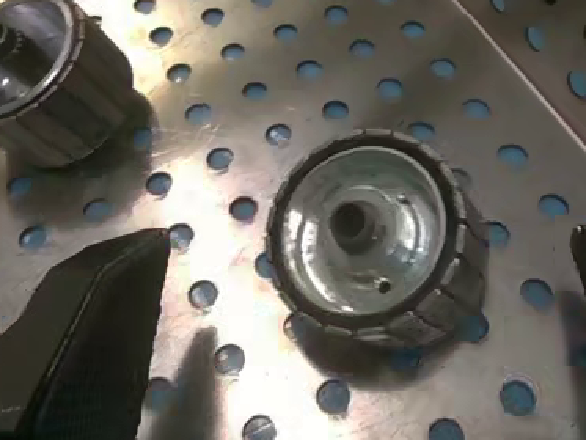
* **the spot at (208,168) observed depth:** 14 cm
* **estimated depth of the spot at (376,146):** 11 cm
* **the spot at (128,79) depth:** 14 cm
* **depth reading for the spot at (11,293):** 13 cm
